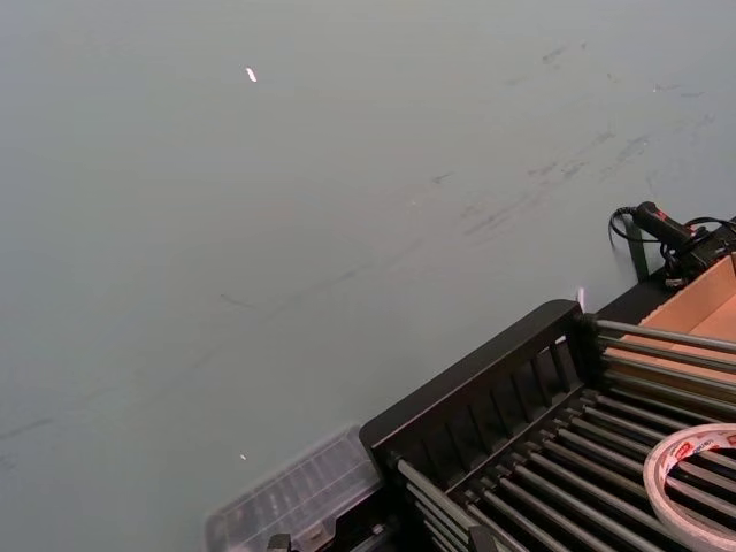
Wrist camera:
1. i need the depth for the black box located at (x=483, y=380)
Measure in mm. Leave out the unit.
371
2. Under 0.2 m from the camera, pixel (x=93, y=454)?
no
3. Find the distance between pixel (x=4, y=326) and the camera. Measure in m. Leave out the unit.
0.320
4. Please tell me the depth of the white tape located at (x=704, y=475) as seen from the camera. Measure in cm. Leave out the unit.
26.0
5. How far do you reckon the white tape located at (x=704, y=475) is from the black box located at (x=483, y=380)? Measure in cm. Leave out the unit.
15.3
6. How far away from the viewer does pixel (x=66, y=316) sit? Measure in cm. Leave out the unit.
33.2
